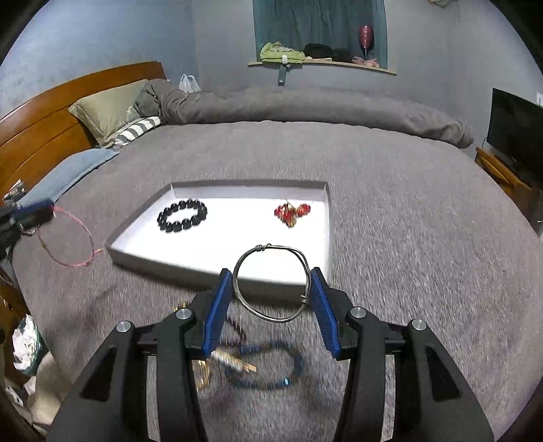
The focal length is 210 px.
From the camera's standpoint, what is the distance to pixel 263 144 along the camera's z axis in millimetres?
568

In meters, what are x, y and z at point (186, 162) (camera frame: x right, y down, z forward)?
(-0.227, -0.167, 0.525)

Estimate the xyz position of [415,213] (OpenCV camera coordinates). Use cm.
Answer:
(23.6, -1.6, 27.6)

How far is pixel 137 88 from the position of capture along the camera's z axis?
3.206ft

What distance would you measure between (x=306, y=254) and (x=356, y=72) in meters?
2.268

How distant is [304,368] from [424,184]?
0.415 metres

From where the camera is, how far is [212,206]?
1.112ft

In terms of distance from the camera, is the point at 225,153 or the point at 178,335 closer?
the point at 178,335

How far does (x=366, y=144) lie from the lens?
53.6 centimetres

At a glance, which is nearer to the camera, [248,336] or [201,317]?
[201,317]

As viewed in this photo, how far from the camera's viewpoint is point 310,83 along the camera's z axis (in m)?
1.820

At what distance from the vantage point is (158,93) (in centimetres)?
93.5

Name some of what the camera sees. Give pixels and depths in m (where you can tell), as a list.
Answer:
- bed (407, 221): 0.263 m
- thin silver wire bangle (273, 284)
- blue bead bracelet (271, 367)
- black bead bracelet (182, 215)
- shallow white tray (322, 190): 0.308 m

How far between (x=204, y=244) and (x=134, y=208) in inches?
8.72

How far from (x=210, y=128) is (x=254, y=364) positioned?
0.857 m

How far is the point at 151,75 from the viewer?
1.221 m

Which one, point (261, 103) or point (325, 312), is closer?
point (325, 312)

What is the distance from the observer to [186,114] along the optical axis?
0.903 m
